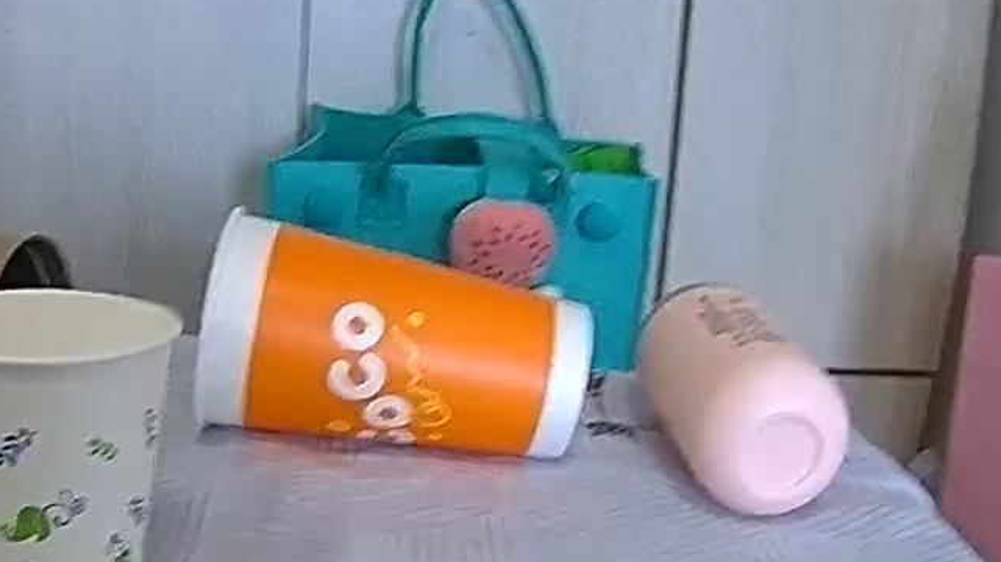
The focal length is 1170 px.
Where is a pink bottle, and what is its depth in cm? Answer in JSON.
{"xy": [761, 423], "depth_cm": 38.4}
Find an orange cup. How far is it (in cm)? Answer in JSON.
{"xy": [317, 333], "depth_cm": 39.6}
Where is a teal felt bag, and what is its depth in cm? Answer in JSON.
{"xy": [370, 177], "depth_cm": 83.7}
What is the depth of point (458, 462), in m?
0.428
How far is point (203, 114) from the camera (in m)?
0.999
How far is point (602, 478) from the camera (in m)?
0.427
